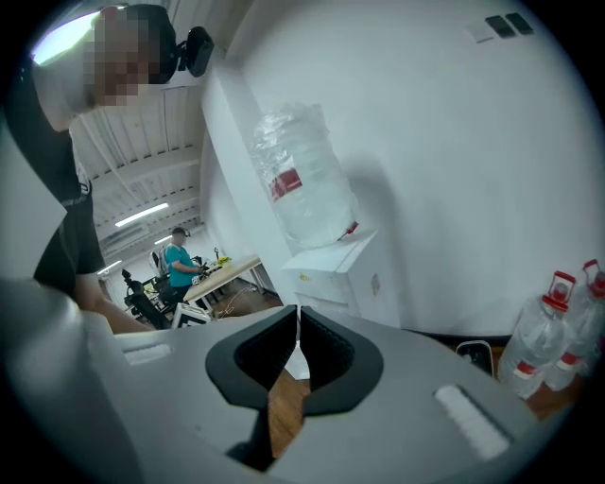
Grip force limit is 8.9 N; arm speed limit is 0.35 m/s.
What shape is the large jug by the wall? Roughly cylindrical.
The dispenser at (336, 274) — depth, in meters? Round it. approximately 0.33 m
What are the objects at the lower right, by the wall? Clear plastic water bottles.
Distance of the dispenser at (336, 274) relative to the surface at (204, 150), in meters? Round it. approximately 2.73 m
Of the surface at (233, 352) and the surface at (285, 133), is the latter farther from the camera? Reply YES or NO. YES
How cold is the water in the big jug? Can't tell from the photo.
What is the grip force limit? 8.9 N
